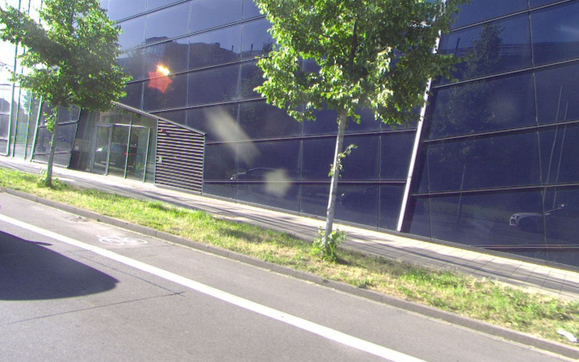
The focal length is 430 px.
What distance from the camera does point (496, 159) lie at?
33.5ft

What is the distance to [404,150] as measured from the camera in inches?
457

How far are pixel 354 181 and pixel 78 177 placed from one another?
1185 cm

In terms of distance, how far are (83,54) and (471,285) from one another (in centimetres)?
1136

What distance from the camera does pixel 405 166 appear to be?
38.1 ft

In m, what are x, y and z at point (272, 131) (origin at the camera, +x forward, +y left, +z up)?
(14.44, 0.53, 1.56)

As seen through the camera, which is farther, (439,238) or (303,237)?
(439,238)

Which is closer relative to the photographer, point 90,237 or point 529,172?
point 90,237

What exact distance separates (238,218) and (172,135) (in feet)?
23.6

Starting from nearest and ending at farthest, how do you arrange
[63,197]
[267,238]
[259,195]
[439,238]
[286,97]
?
[286,97] < [267,238] < [439,238] < [63,197] < [259,195]

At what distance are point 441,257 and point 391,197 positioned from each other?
2.99 meters

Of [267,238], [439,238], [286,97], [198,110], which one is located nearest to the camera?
[286,97]

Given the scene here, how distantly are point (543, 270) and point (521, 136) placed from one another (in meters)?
3.07

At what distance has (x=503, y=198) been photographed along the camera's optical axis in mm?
10077

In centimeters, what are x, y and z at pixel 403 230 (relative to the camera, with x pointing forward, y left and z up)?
(1159, -311, -130)

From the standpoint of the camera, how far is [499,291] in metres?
6.62

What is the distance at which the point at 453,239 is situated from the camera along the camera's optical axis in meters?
10.8

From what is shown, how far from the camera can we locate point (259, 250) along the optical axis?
26.1 feet

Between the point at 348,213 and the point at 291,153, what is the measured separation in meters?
2.77

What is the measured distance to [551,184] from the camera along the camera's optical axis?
947 centimetres

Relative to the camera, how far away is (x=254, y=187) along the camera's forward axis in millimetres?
14826

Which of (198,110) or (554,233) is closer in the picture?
(554,233)

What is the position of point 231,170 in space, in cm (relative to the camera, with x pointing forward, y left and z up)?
(1554, 199, 35)
